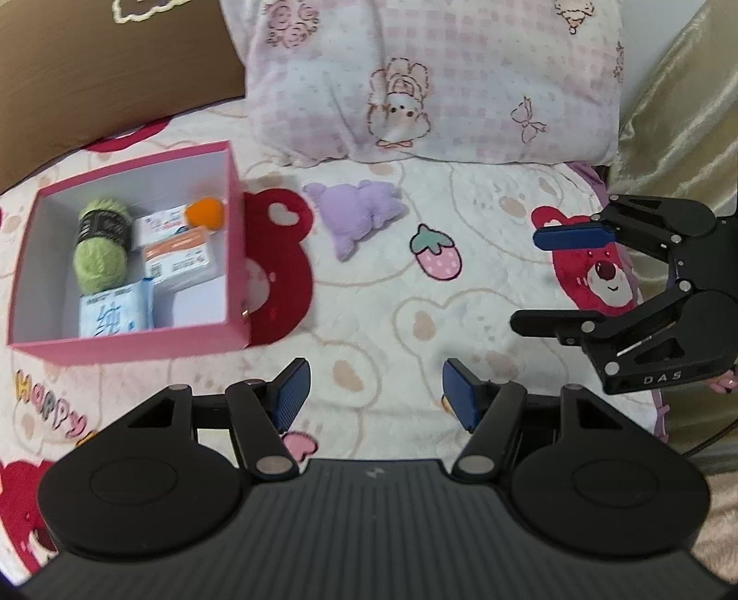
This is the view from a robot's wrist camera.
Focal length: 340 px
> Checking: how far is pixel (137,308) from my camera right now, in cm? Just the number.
31.1
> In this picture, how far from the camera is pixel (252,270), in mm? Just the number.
392
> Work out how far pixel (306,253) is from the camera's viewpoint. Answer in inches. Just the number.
16.2
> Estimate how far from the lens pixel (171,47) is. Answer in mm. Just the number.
335
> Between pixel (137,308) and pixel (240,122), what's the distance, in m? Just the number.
0.310
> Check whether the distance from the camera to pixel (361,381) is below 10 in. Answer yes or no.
No.
